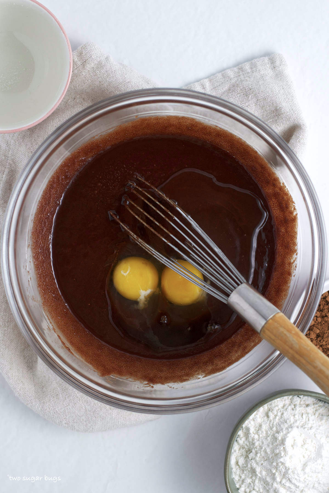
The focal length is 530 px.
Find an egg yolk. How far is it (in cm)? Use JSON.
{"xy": [135, 278], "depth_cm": 45.2}
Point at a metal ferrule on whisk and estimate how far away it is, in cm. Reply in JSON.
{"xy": [251, 306], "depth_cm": 37.3}
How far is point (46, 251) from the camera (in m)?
0.467
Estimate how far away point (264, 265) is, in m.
0.462
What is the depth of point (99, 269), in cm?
45.9
